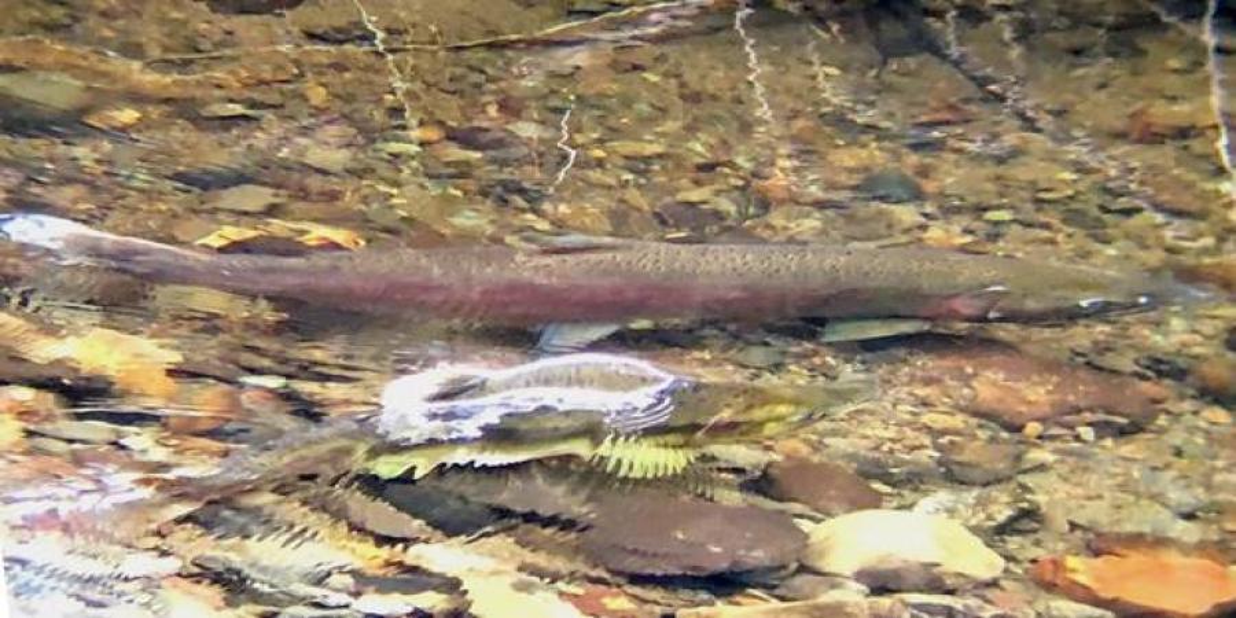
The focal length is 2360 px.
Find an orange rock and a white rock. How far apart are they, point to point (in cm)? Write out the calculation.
Orange rock: pixel (1036, 386), depth ≈ 152.6 cm
White rock: pixel (901, 551), depth ≈ 140.5 cm
Offset across the image ≈ 13.9 cm
Depth offset = 152.6 - 140.5 = 12.1 cm
Straight-line distance = √(offset across the image² + depth offset²) = √(13.9² + 12.1²) = 18.4 cm
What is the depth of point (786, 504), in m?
1.436
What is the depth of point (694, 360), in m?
1.529
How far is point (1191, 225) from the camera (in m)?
1.657
